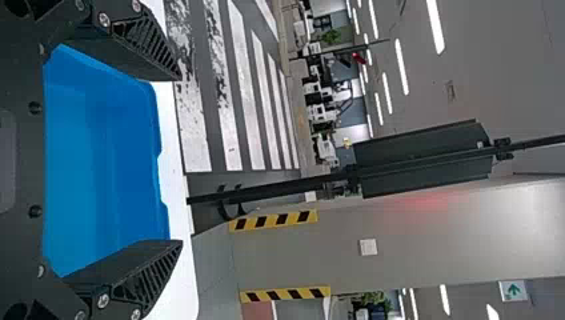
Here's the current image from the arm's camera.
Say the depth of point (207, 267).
2.1 metres
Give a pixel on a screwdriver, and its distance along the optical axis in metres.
I can't see the screwdriver here.
